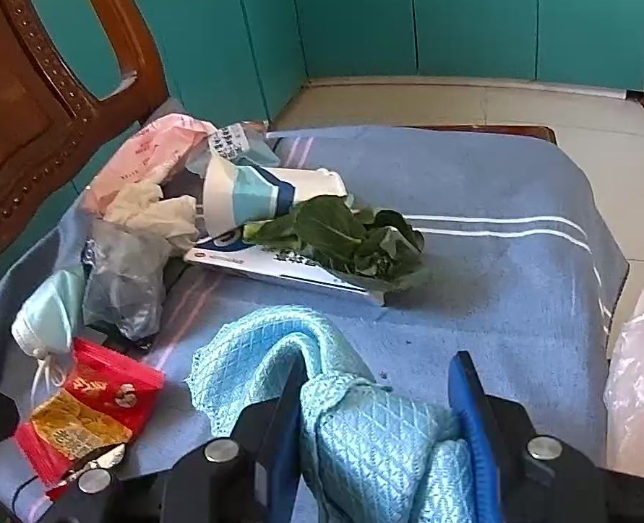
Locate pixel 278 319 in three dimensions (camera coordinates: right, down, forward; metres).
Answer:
(-0.013, 0.017, 0.132)

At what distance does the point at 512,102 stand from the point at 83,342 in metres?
1.469

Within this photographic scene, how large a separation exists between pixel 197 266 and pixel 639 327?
0.895 feet

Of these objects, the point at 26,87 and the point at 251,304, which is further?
the point at 26,87

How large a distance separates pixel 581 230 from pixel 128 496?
0.280m

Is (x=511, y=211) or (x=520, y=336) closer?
(x=520, y=336)

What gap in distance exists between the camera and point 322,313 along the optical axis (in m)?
0.253

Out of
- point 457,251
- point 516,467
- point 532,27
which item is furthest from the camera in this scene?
point 532,27

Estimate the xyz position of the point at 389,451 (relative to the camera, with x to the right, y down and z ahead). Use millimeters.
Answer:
(13, 40, 87)

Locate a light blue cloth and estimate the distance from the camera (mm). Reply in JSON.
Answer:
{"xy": [377, 435], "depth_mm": 91}

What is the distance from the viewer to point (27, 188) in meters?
0.307

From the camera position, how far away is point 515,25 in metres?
1.238

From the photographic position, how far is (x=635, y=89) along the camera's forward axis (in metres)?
1.219

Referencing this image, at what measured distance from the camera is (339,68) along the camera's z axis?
5.152 ft

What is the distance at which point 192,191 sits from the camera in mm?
339

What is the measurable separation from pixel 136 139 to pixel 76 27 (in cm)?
48.5

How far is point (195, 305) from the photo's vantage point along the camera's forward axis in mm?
282

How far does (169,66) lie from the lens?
2.972ft
